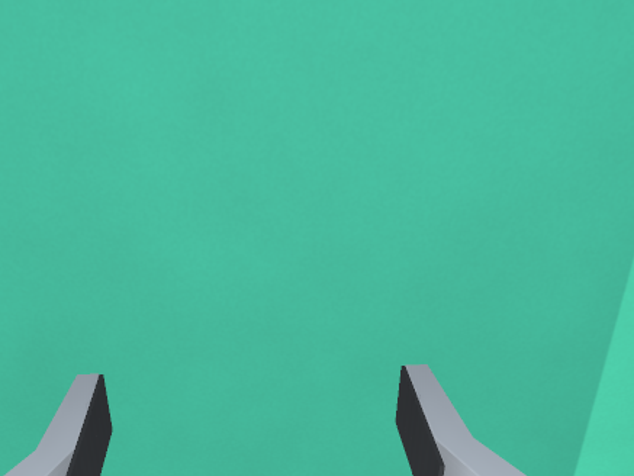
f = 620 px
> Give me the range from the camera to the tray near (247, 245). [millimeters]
108mm.
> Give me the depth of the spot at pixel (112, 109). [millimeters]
96mm.
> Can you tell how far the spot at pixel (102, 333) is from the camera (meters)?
0.113m.
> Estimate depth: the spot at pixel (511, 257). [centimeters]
11.4cm.
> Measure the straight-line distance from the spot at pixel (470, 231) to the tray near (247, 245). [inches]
1.5in.
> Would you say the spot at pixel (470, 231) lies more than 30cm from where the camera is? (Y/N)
N.
